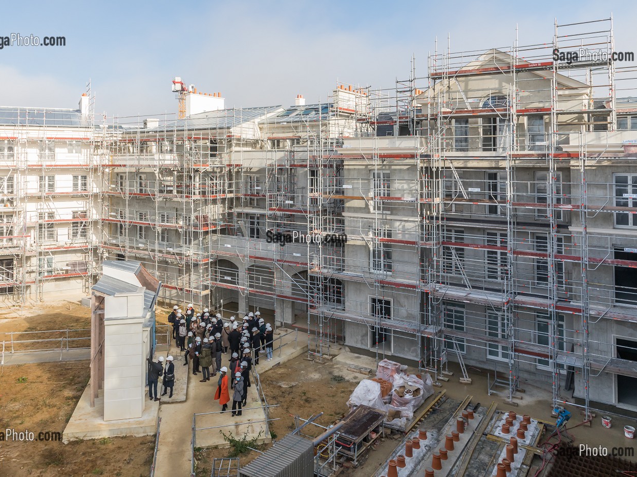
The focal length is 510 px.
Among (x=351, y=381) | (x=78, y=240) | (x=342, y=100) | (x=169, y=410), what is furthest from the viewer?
(x=78, y=240)

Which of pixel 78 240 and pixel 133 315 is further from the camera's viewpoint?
pixel 78 240

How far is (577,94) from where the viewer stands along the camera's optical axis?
1999cm

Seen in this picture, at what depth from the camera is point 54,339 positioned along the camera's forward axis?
23.5 m

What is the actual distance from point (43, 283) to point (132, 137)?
1100 centimetres

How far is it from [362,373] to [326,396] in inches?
102

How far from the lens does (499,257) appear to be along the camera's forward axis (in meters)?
19.9

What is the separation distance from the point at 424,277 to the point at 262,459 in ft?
40.3

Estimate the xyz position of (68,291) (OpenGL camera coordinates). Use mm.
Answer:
(-16397, -3457, -32733)

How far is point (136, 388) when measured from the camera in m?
15.5

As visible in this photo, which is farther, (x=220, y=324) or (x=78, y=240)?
(x=78, y=240)

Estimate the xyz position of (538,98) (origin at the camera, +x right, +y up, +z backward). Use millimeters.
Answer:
(8560, 5452, -19857)

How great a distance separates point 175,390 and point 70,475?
198 inches

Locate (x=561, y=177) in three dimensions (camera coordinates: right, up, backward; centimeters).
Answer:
(912, 230, -1918)

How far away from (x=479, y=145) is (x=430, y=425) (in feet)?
36.6

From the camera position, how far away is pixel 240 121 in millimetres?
30222

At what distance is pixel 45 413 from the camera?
53.9ft

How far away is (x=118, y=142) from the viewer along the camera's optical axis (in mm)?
33710

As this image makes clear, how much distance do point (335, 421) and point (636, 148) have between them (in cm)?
1291

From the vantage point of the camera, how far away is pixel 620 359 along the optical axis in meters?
17.1

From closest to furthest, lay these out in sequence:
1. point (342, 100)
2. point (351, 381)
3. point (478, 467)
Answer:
1. point (478, 467)
2. point (351, 381)
3. point (342, 100)

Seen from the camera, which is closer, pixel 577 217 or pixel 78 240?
pixel 577 217

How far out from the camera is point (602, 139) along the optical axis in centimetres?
1686
